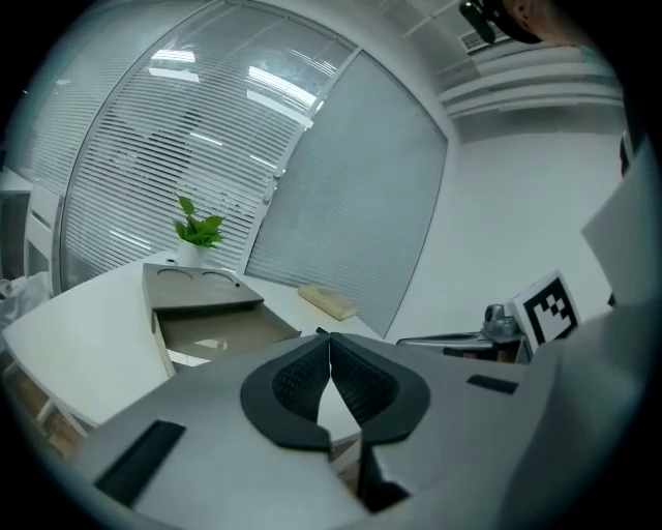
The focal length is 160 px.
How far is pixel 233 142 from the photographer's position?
0.47 metres

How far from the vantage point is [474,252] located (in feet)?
2.95

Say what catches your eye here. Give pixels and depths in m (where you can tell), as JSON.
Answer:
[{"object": "box", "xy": [201, 311]}, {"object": "book", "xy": [327, 302], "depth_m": 0.568}]

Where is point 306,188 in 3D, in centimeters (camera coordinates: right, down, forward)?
(-10.3, -32.9, 65.5)

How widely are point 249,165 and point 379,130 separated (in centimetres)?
76.0

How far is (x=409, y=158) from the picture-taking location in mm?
883

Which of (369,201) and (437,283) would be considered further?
(437,283)

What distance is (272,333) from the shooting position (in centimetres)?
31.4

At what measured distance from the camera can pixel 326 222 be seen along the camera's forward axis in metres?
0.73

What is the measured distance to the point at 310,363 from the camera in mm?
83

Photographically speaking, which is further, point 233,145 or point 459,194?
point 459,194

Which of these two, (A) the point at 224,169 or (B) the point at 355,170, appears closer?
(A) the point at 224,169

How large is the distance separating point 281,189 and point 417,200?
0.92 meters

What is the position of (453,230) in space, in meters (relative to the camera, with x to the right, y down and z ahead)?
(0.966, -0.251, 1.018)

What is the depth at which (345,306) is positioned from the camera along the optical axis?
595mm

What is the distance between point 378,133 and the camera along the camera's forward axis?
74.4cm

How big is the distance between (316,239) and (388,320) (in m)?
0.85

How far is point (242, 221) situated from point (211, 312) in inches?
16.30
